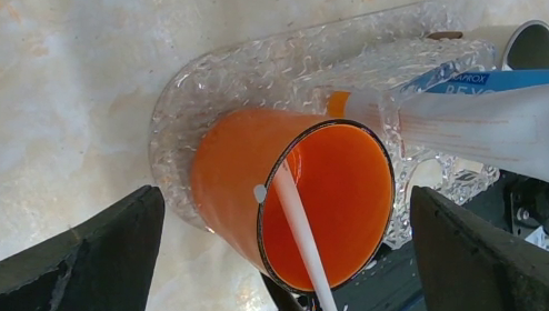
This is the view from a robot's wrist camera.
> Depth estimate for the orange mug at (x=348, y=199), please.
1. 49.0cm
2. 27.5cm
2
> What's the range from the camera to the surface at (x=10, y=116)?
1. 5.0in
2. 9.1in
2
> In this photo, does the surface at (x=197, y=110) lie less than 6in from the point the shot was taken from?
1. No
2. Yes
1
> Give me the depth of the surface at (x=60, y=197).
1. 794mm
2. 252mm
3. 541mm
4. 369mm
2
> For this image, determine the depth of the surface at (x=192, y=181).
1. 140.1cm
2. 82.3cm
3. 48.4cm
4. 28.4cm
4
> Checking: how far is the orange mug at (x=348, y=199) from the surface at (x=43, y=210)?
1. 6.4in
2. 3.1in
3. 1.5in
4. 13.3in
1
